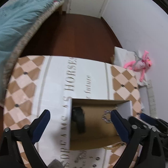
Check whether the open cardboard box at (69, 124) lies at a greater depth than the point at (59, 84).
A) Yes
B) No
B)

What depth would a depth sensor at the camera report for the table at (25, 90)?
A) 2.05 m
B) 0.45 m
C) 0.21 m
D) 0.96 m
C)

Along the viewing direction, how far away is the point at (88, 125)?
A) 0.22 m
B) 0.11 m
A)

